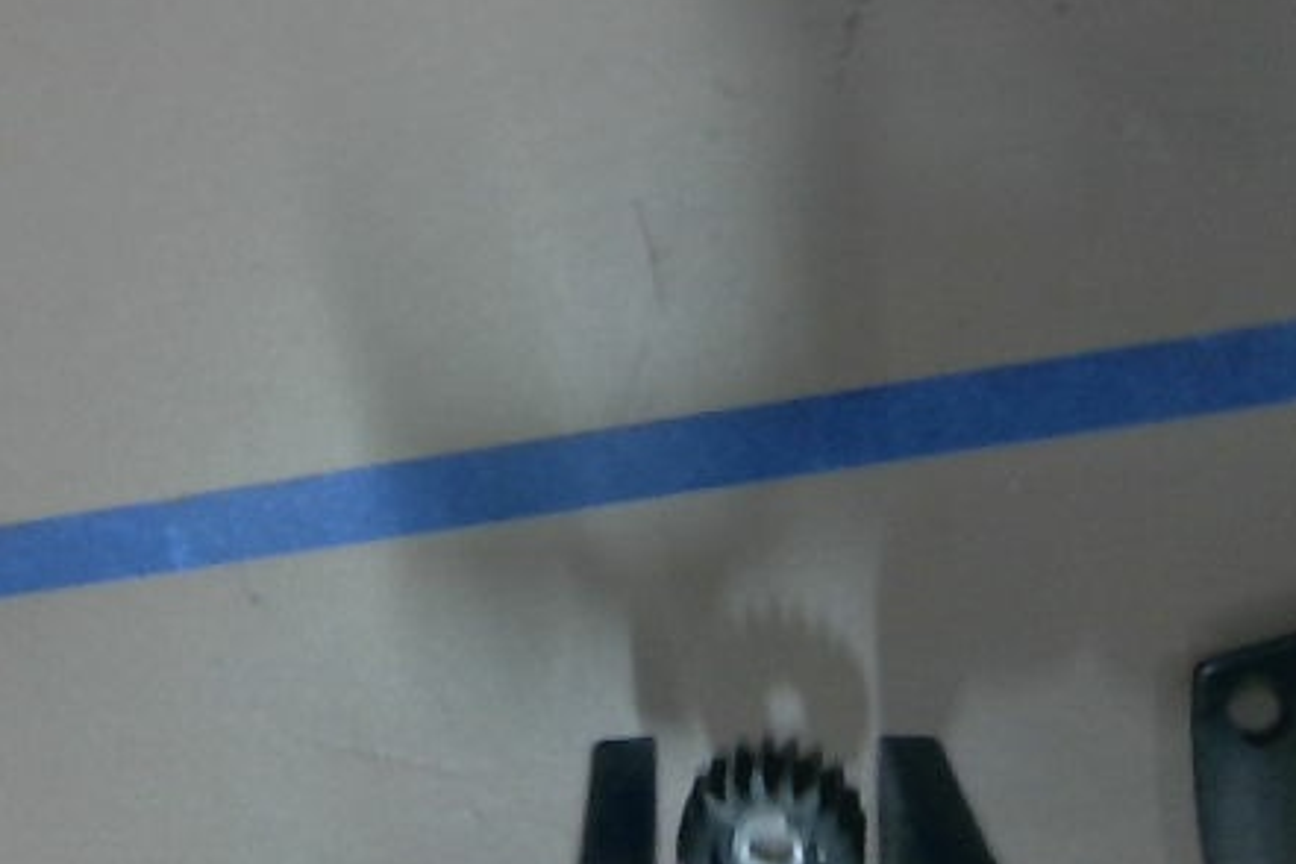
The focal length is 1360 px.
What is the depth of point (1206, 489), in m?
0.17
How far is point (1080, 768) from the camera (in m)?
0.17
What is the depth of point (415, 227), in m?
0.18
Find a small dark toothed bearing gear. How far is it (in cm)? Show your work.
Location: (774, 827)
Edge pixels: (680, 844), (862, 844)
Size in pixels = 862 - 680 = 182 px
True size: about 2.2 cm
Distance = focal length * true size / size in pixels = 1360 * 2.2 / 182 = 16.4 cm
